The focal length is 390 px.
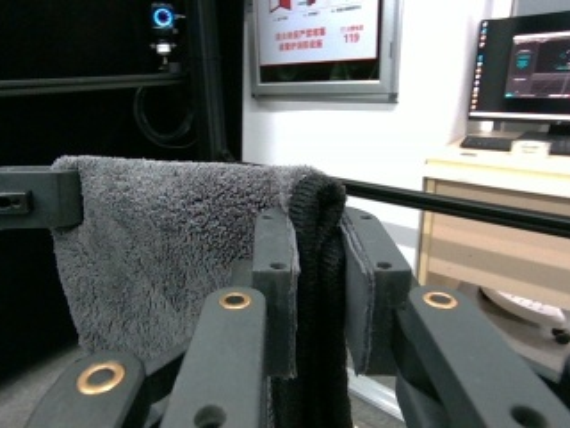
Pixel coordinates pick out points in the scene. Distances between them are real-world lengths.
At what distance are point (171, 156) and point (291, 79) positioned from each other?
54.0cm

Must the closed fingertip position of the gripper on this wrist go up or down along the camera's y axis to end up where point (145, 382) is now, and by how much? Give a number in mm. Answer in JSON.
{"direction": "down", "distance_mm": 18}

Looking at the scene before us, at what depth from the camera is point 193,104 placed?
1.448m

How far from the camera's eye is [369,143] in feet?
4.467

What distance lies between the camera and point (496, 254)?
4.123ft

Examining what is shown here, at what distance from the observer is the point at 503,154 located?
123.6 centimetres

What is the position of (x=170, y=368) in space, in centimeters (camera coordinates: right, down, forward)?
(-1.9, 2.6, 6.5)

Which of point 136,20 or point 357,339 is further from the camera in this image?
point 136,20

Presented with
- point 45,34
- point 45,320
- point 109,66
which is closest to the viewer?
point 45,34

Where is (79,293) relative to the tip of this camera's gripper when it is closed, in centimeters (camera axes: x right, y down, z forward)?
(-10.5, 3.1, 6.9)

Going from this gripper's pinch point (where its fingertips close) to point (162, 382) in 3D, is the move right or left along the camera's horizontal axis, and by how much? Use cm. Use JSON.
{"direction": "left", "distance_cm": 2.7}

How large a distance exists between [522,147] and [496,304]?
0.828 meters

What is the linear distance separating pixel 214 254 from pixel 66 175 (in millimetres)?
82

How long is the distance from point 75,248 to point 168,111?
1.355 metres

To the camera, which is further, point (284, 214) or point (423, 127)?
point (423, 127)

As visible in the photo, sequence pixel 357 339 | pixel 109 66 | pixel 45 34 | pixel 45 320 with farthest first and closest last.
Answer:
pixel 45 320 > pixel 109 66 > pixel 45 34 > pixel 357 339

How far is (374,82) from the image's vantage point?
1.259 meters

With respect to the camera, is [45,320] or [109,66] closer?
[109,66]

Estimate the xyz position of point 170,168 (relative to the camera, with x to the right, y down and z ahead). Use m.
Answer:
(-0.044, -0.018, 0.149)

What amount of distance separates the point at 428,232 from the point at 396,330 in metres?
1.389

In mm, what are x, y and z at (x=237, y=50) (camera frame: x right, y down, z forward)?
(-165, -569, 1345)

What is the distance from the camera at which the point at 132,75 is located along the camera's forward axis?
4.178 feet

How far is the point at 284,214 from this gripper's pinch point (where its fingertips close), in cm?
1.4

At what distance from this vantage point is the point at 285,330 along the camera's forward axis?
7.8cm

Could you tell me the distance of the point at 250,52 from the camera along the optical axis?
1544 millimetres

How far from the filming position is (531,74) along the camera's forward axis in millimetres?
1371

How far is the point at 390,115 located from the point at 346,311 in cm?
129.0
